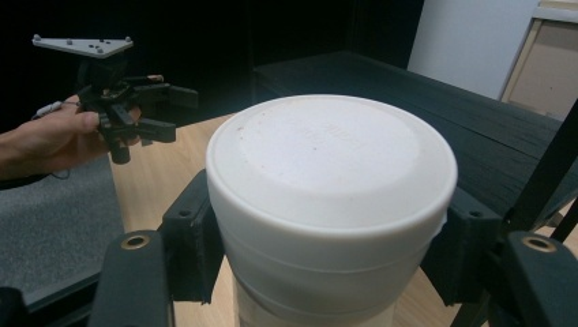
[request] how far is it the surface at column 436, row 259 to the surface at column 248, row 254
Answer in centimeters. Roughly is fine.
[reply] 5
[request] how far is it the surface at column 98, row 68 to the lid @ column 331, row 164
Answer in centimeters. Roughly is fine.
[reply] 39
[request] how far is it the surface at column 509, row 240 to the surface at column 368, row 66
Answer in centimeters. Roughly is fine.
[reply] 48
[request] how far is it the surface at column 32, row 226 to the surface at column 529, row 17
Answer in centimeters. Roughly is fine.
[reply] 228
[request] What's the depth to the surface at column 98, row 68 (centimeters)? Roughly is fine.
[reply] 35
